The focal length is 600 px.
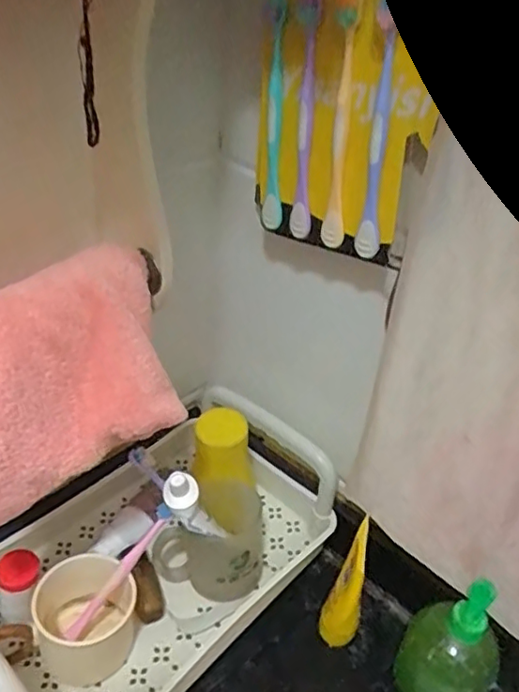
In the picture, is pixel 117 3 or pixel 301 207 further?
pixel 301 207

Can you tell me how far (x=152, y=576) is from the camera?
607 mm

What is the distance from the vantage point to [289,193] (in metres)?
0.522

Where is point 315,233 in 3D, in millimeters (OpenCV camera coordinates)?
(49, -98, 517)

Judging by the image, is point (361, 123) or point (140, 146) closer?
point (361, 123)

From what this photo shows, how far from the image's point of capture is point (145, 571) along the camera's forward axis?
60.4 cm

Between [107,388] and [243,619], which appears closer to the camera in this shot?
[107,388]

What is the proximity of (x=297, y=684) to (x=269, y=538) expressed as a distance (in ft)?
0.476

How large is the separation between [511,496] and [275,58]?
1.302 ft

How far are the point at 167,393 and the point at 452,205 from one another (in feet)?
0.792

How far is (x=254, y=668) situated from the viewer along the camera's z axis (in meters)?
0.601

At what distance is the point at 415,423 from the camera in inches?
19.37

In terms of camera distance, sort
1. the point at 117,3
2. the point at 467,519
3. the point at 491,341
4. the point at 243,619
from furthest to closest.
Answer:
the point at 243,619
the point at 467,519
the point at 491,341
the point at 117,3

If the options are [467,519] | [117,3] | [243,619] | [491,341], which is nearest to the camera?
[117,3]

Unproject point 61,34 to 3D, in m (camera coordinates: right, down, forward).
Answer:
(-0.099, -0.157, 0.298)

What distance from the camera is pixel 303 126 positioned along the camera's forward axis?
0.481 m

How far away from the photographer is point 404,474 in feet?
1.711

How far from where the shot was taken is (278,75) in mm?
482

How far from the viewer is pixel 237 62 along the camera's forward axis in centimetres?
53.5

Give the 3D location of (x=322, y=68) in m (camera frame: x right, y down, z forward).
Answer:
(0.048, -0.214, 0.455)

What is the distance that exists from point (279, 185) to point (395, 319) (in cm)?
16.3

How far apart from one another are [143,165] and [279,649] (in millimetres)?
496

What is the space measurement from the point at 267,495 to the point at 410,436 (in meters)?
0.263
